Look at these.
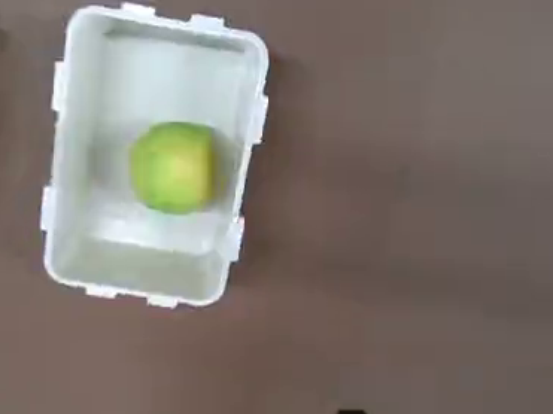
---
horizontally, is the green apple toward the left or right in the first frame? Left
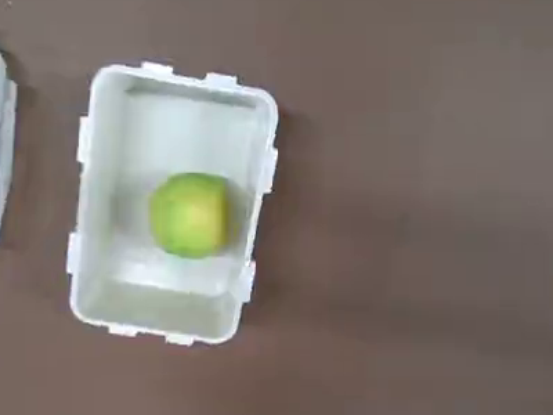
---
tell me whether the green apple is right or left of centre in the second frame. Left
